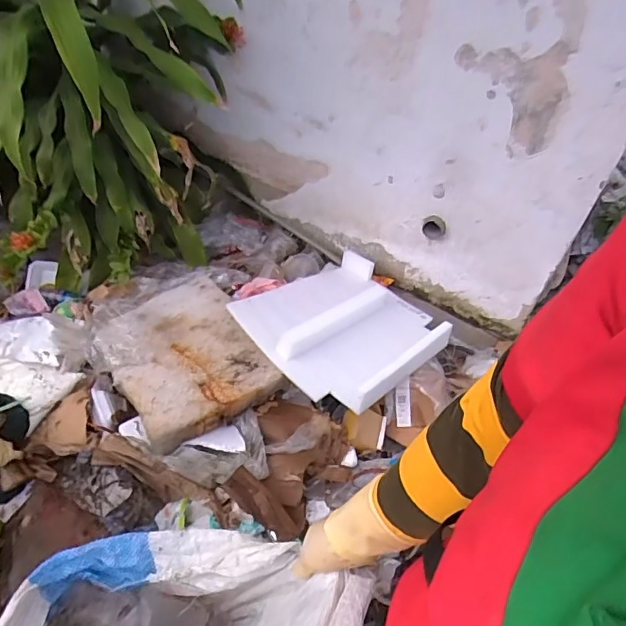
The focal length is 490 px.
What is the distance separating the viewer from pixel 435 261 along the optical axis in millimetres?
1675

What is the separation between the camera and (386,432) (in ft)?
4.77

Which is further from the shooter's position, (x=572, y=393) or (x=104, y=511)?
(x=104, y=511)

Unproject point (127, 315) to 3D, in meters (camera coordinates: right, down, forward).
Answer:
(-0.580, 0.009, 1.593)

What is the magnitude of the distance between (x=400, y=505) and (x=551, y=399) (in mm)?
245

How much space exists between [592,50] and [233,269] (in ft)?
4.15

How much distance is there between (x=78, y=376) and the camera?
1.51 m

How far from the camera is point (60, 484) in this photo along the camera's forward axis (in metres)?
1.35

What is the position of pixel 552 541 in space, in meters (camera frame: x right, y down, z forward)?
(0.114, 0.109, 0.223)

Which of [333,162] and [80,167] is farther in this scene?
[333,162]

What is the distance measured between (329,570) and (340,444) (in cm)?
83.7

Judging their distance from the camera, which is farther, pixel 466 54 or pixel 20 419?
pixel 20 419

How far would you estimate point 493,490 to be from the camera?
272 millimetres

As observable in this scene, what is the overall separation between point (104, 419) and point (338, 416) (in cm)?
65.9

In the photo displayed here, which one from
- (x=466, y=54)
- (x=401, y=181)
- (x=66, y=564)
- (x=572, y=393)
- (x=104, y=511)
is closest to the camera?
(x=572, y=393)

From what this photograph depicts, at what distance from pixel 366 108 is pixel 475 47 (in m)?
0.36

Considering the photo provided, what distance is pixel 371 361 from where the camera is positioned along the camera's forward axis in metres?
1.49

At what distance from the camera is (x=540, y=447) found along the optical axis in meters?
0.26

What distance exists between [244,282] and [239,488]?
2.660 feet

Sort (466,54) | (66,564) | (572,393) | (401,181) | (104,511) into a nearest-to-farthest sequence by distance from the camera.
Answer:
(572,393), (66,564), (466,54), (104,511), (401,181)

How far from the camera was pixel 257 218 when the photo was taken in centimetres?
212.9

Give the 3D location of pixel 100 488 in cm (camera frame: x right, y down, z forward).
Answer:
(-57.8, 48.1, 137.0)

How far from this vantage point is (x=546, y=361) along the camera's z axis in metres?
0.28
